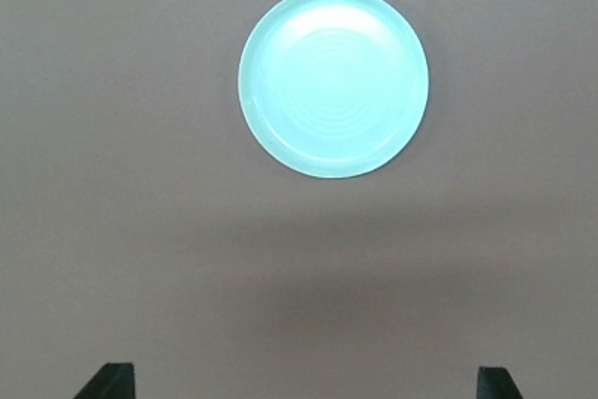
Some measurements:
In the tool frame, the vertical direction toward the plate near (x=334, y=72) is up.
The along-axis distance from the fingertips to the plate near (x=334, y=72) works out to 42 cm.
